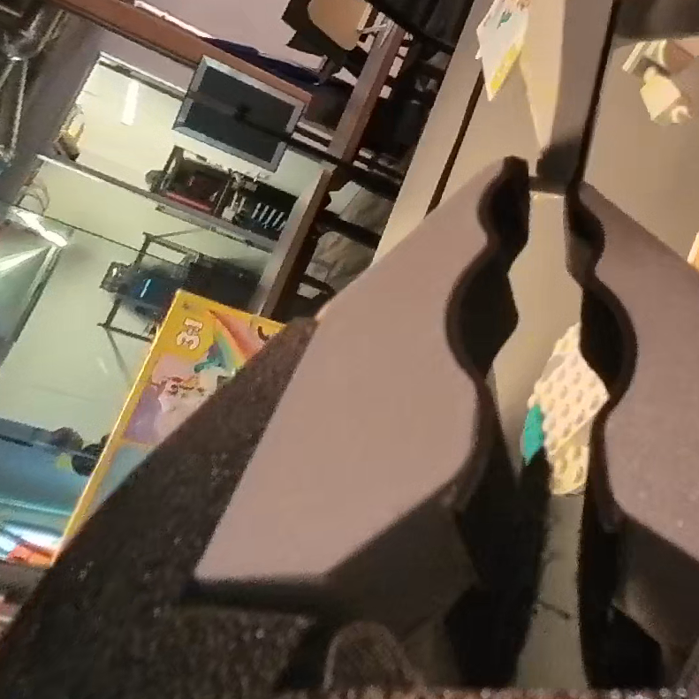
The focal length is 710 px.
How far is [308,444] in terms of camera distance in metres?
0.083

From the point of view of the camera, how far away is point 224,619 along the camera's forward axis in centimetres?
7.0

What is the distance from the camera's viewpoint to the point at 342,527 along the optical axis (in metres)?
0.074

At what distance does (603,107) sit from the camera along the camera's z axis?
0.998 feet

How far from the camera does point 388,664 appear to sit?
63 millimetres

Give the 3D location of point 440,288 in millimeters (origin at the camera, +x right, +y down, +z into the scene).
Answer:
(14, -9, 101)

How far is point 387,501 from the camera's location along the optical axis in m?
0.075

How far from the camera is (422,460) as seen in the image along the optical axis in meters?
0.079

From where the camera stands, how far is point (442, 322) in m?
0.096

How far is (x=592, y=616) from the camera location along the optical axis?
0.196 m
